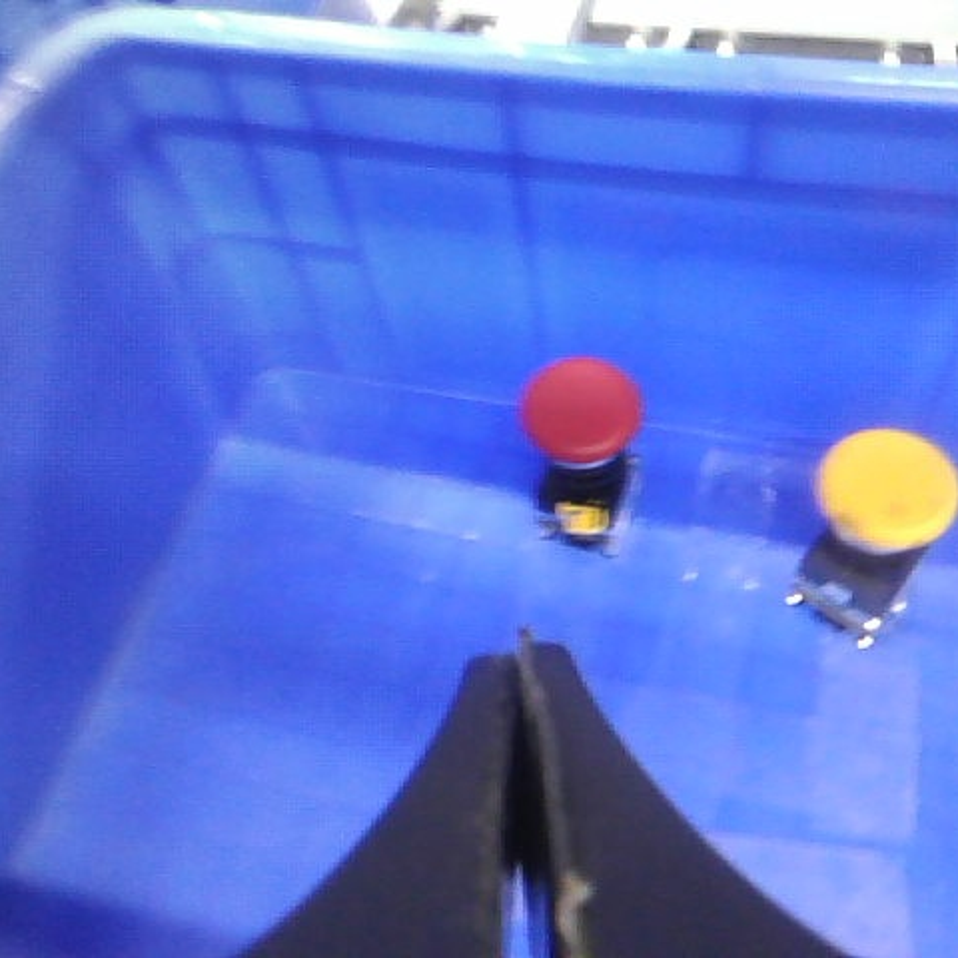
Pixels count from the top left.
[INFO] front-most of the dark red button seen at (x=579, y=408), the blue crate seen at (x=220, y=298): dark red button
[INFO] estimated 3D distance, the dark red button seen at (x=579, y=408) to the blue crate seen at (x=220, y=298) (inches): 6.1
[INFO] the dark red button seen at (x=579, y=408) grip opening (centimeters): 3.7
